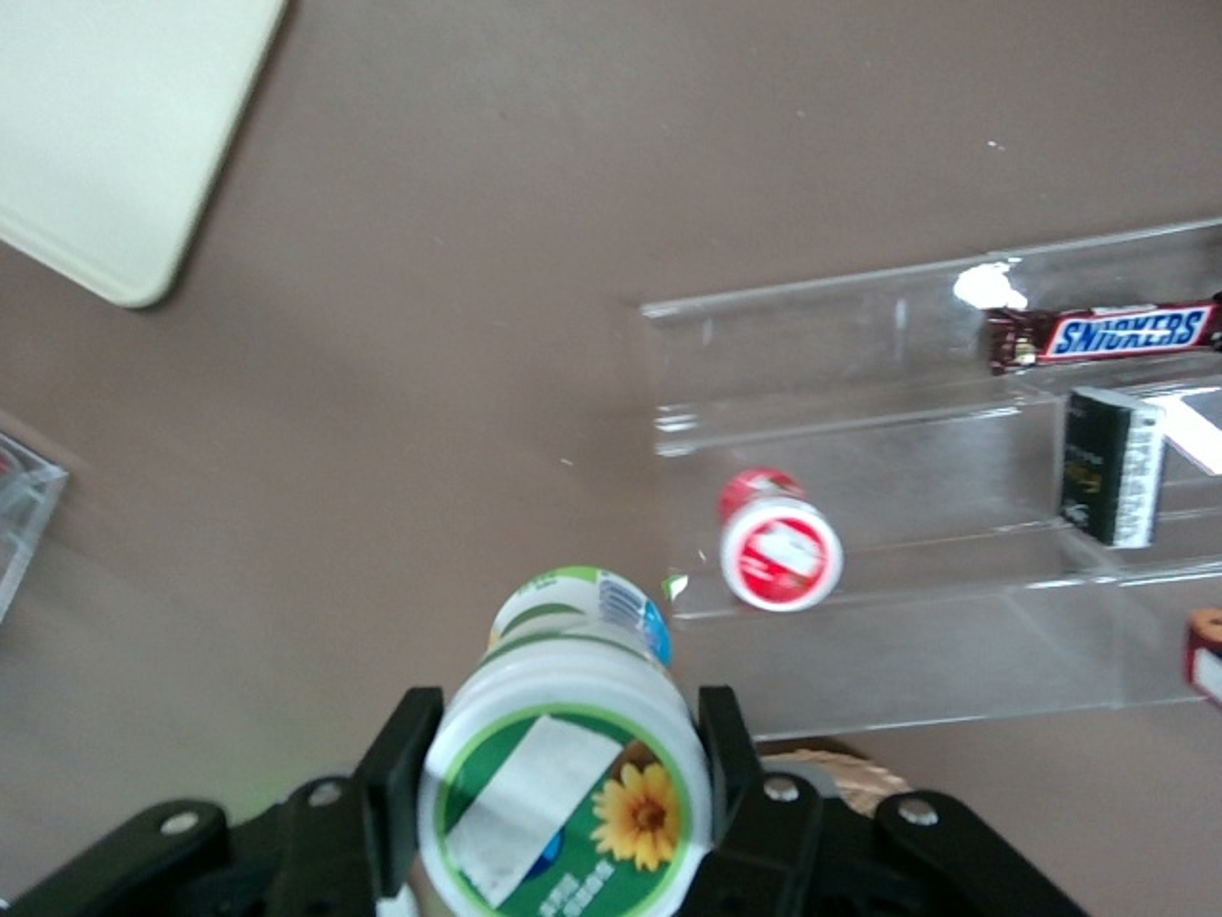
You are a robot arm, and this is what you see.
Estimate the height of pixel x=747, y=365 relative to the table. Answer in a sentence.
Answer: Its height is 0.0 centimeters.
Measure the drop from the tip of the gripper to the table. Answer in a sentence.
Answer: The drop is 37.6 centimeters.
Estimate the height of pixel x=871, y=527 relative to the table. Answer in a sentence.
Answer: It's 8.4 centimeters up.
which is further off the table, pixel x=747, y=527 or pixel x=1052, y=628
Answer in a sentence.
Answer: Pixel x=747, y=527 is higher.
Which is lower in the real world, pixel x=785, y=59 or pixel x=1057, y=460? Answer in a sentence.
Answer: It's pixel x=785, y=59.
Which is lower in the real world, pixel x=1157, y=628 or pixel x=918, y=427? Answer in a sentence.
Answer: Pixel x=918, y=427 is lower.
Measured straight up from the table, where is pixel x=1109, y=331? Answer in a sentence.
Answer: It's 5.1 centimeters up.
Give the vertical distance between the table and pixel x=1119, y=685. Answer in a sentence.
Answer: It's 14.8 centimeters up.
